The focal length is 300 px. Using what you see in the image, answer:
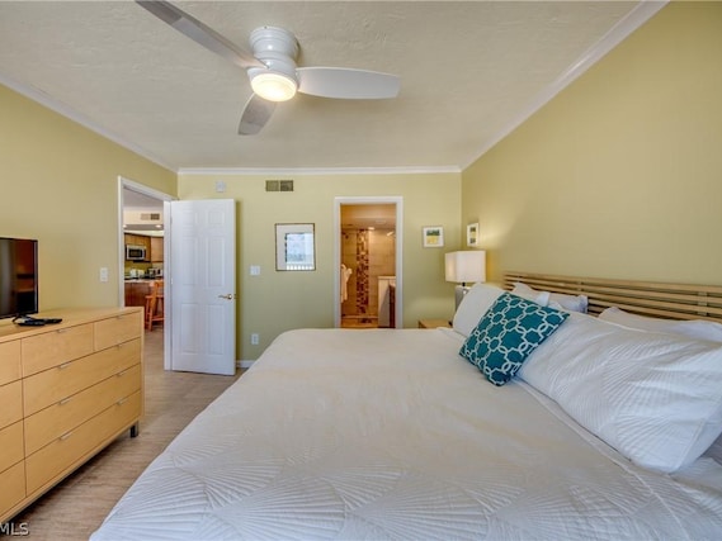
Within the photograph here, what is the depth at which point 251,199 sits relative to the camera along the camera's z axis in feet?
11.9

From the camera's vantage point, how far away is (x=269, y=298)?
144 inches

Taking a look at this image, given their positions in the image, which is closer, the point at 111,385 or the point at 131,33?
the point at 131,33

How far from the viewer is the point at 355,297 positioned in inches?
294

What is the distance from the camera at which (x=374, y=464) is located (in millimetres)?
830

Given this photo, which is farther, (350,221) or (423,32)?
(350,221)

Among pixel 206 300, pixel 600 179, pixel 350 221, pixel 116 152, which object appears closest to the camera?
pixel 600 179

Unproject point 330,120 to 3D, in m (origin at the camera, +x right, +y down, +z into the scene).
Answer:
(-0.25, -1.20, 2.40)

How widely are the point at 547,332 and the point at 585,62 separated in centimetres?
151

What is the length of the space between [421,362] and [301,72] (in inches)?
62.9

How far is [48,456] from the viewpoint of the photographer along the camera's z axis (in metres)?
1.48

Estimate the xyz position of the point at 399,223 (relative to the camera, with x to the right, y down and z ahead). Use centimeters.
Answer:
(45, -57, 372)

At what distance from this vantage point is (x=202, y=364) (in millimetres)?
3371

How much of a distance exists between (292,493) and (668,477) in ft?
3.17

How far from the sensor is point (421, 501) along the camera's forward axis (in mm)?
711

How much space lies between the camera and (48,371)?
1474 millimetres

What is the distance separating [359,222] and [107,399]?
16.7 feet

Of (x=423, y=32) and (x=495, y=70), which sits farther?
(x=495, y=70)

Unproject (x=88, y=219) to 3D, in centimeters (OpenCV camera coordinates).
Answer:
(-218, -40, 226)

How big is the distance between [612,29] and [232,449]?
2393 millimetres

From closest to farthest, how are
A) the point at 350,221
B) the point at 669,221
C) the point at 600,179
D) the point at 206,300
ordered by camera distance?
the point at 669,221, the point at 600,179, the point at 206,300, the point at 350,221

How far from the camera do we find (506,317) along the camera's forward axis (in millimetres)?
1529

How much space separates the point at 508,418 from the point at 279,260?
306 centimetres
